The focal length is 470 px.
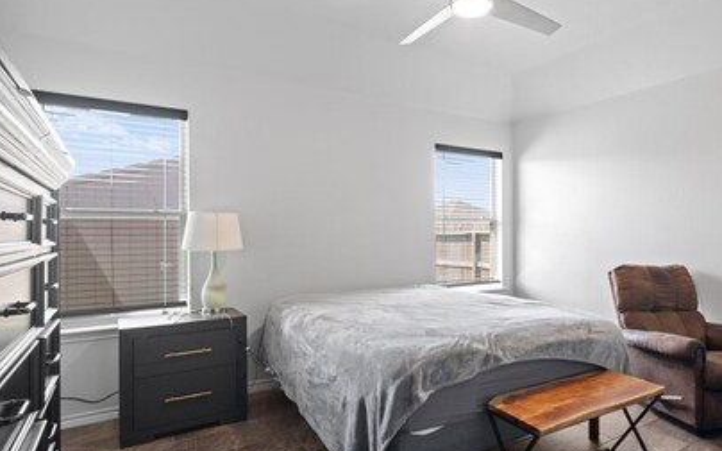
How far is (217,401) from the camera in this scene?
310cm

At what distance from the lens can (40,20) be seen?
10.8ft

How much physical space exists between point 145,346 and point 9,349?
1.79 m

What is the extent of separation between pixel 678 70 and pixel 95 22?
410 cm

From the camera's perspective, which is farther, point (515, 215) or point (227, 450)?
point (515, 215)

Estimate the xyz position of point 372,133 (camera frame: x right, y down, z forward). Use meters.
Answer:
(0.14, -0.80, 4.25)

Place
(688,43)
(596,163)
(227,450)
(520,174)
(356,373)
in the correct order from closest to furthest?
1. (356,373)
2. (227,450)
3. (688,43)
4. (596,163)
5. (520,174)

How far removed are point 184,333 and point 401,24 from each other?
2.79m

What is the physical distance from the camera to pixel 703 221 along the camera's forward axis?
320 cm

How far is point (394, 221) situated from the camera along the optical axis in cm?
432

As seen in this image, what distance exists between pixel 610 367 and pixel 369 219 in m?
2.41

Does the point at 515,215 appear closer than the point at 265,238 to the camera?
No

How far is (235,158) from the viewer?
12.3 feet

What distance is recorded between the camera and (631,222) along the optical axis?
12.2ft

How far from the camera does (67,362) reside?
10.7 feet

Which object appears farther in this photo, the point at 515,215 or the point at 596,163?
the point at 515,215

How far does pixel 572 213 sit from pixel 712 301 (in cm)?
147

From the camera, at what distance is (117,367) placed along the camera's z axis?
3367mm

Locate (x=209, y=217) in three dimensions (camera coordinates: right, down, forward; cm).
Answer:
(-94, -4, 328)

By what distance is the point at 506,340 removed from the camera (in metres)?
2.12

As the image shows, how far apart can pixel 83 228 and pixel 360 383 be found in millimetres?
2367

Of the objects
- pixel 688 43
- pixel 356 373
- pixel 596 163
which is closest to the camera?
pixel 356 373

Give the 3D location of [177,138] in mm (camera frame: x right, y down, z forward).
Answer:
(-1259, -601, 3690)
